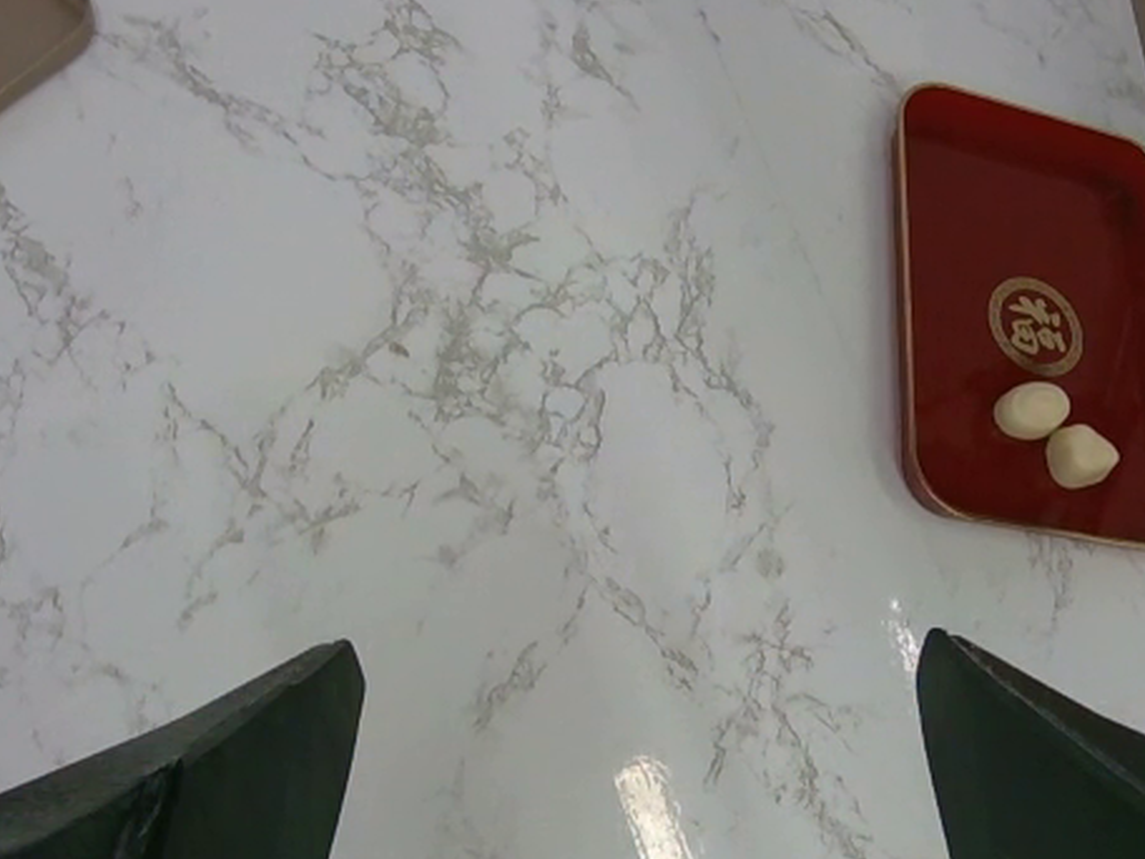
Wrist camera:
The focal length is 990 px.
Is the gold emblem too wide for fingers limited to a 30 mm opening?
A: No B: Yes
B
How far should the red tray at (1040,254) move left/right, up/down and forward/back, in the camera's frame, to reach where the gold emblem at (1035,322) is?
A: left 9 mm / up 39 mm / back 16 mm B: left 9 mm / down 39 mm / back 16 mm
B
